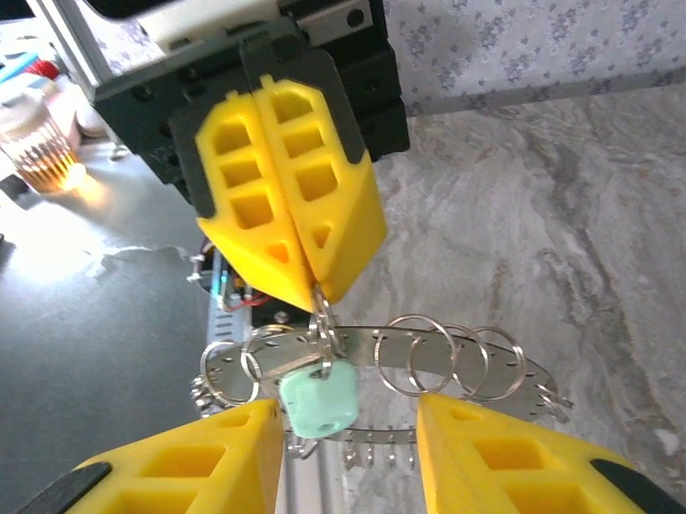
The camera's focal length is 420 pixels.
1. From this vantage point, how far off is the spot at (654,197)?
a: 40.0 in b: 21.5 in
b
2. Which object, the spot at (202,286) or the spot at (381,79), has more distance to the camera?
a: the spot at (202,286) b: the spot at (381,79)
a
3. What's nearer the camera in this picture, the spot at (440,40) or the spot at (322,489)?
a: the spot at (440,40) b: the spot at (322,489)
b
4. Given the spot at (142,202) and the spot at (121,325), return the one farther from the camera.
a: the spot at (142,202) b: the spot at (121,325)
a
